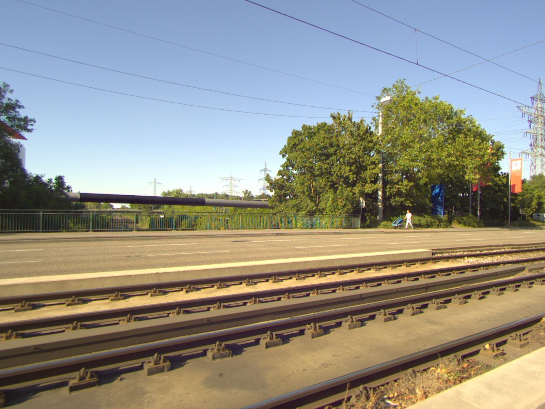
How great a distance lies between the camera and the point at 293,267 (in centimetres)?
932

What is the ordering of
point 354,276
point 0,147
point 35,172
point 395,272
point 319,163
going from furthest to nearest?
point 319,163 > point 35,172 > point 0,147 > point 395,272 > point 354,276

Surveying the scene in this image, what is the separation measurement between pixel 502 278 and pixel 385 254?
12.8 ft

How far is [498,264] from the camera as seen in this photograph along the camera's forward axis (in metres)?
11.0

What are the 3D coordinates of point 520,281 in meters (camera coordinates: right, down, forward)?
(5.74, 1.72, 8.11)

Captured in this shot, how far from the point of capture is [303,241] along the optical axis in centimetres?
1631

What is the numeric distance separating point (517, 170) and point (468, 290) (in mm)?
50557

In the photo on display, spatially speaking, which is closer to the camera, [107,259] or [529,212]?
[107,259]

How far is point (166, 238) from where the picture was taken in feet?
56.2

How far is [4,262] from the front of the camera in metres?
8.57

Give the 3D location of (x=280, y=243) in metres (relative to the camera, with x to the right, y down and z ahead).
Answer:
(0.37, 1.70, 15.21)

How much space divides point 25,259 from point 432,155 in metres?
33.7

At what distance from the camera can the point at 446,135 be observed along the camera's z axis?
35120 mm

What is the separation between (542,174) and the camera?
7891cm

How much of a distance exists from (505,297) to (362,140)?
104 feet

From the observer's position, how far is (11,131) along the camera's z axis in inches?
817

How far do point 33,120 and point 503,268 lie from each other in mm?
27290

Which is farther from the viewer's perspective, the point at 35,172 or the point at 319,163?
the point at 319,163

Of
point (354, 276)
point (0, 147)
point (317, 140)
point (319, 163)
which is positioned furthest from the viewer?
point (317, 140)

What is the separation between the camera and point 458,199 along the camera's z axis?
166ft

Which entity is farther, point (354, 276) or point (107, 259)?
point (107, 259)

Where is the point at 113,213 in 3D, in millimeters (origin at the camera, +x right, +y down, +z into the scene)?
(-9370, 531, 19213)

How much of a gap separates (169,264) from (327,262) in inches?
179
